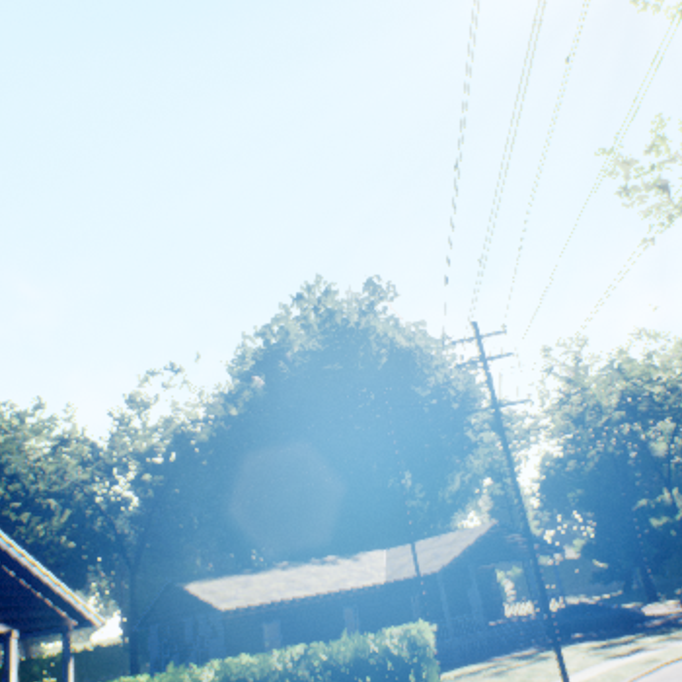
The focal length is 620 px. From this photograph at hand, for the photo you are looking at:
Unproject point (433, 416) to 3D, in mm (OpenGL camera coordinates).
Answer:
(9793, -8190, -64088)

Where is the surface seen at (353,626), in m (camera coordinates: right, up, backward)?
(0.86, -17.64, -37.13)

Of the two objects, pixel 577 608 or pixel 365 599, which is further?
pixel 365 599

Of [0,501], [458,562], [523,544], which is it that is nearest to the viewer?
[458,562]

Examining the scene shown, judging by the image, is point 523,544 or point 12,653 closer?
point 12,653

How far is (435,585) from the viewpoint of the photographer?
1493 inches

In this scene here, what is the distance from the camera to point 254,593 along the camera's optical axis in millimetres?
31330

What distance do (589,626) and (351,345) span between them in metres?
30.8

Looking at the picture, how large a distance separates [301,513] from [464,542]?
1657 cm

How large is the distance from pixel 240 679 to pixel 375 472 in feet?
98.2

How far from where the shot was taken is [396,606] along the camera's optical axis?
35.6m

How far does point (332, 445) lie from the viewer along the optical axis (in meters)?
51.6

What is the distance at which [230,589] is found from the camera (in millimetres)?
31933

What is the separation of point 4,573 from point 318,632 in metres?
22.1

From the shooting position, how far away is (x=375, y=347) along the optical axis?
55.7 m

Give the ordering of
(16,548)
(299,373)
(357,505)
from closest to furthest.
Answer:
(16,548) < (357,505) < (299,373)

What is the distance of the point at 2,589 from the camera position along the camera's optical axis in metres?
13.5

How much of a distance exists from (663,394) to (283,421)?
2912cm

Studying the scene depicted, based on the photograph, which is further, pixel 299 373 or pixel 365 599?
pixel 299 373

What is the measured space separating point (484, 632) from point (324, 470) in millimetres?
20985

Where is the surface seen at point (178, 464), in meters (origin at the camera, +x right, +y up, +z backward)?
(-12.75, -10.12, -49.52)

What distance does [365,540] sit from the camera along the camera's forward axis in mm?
49822

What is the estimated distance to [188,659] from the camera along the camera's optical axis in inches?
1271
